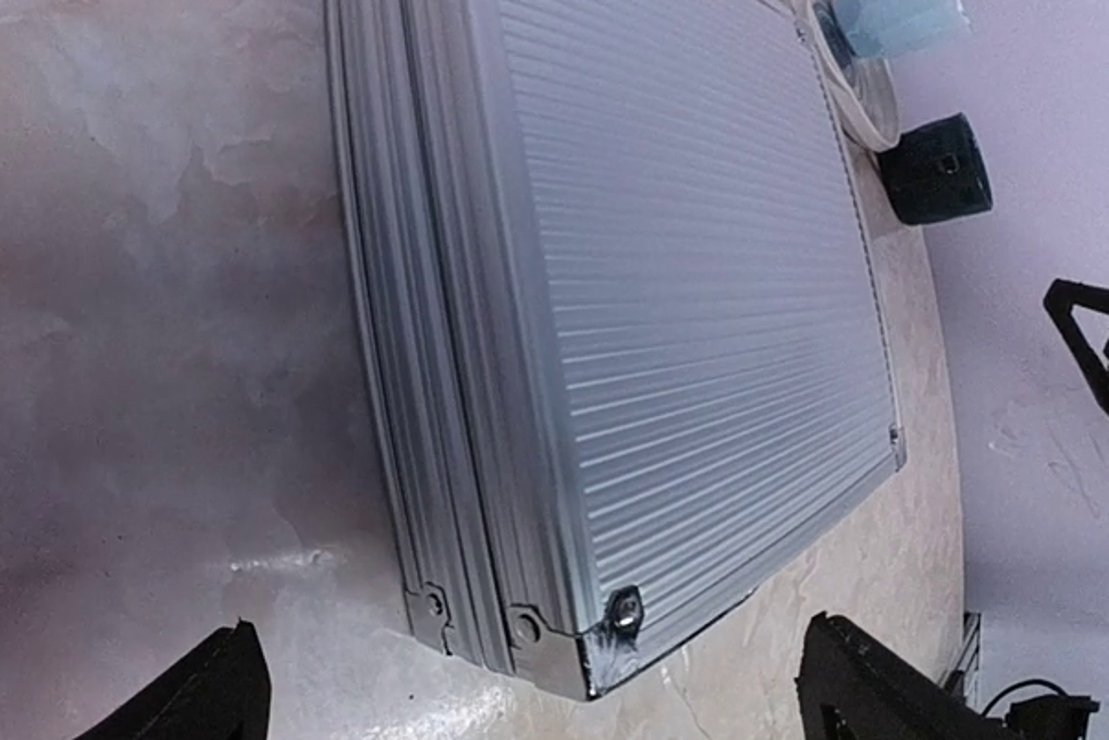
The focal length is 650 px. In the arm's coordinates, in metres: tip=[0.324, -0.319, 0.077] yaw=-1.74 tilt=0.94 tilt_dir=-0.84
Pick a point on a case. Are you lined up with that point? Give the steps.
Case: at (620, 312)
Going straight down, the gripper lands at: (342, 607)
Error right in the picture ≈ 0.032 m
Error up in the picture ≈ 0.064 m
Picture right, in the arm's axes = (cos(yaw), sin(yaw)) = (cos(-1.74), sin(-1.74)) = (-0.168, -0.986)
Picture up, in the arm's axes = (-sin(yaw), cos(yaw)) = (0.986, -0.168)
Move = error right × picture right + error up × picture up = 0.032 × (-0.168, -0.986) + 0.064 × (0.986, -0.168) = (0.058, -0.042) m
Target = tip + move = (0.324, -0.319) + (0.058, -0.042) = (0.382, -0.361) m
Length of the move = √(0.058² + (-0.042)²) = 0.072 m
Lined up (within 0.02 m)? 0.072 ≥ 0.02, so no
